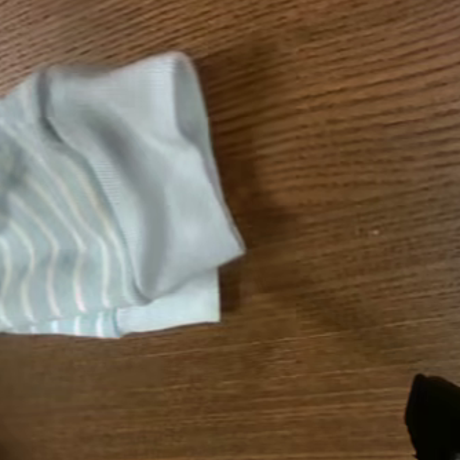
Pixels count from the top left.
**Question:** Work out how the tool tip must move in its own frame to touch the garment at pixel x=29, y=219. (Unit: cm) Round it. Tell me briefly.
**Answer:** It needs 6 centimeters left, 1 centimeter up and 8 centimeters forward.

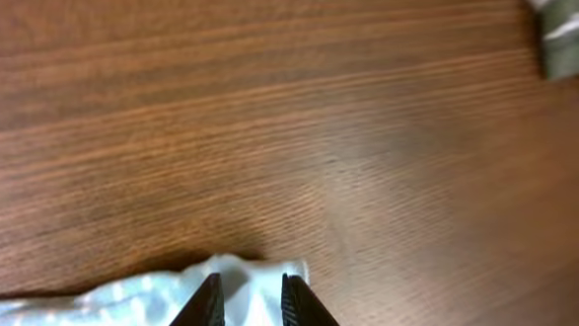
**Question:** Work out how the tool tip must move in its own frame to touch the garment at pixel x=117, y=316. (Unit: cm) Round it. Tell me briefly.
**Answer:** It needs 5 centimeters left, 3 centimeters down and 1 centimeter forward.

